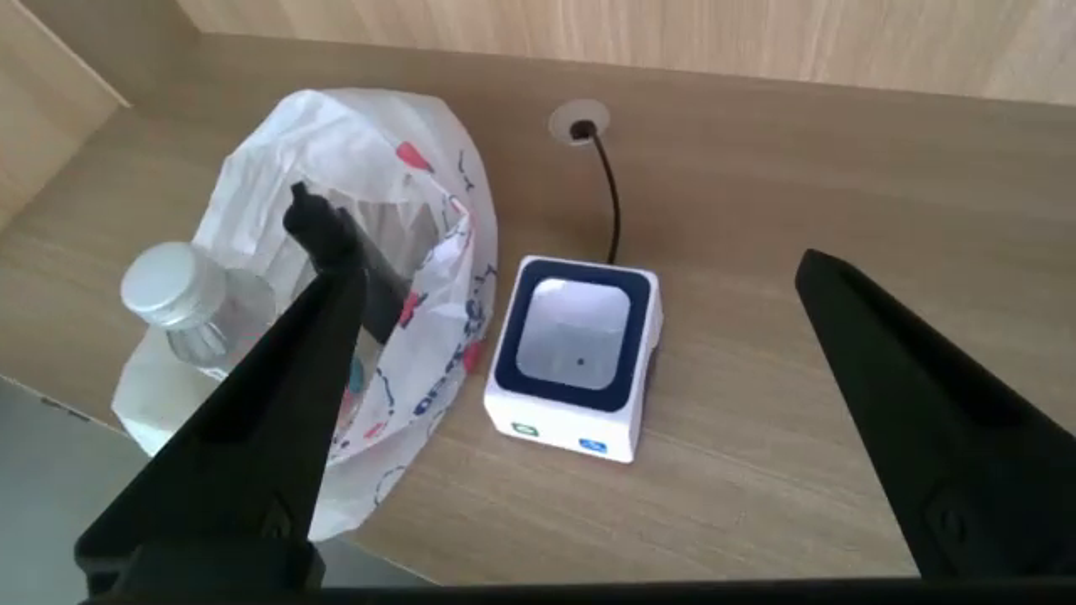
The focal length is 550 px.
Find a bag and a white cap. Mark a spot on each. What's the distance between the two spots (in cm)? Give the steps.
Bag: pixel (372, 165), depth ≈ 44.9 cm
White cap: pixel (174, 288), depth ≈ 26.1 cm
Gap across the image ≈ 11.2 cm
Depth gap = 44.9 - 26.1 = 18.8 cm
Straight-line distance = sqrt(gap across the image^2 + depth gap^2) = sqrt(11.2^2 + 18.8^2) = 21.9 cm
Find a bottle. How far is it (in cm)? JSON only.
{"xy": [207, 301], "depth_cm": 27.0}
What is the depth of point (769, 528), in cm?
31.3
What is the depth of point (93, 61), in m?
0.62
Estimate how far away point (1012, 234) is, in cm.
37.3
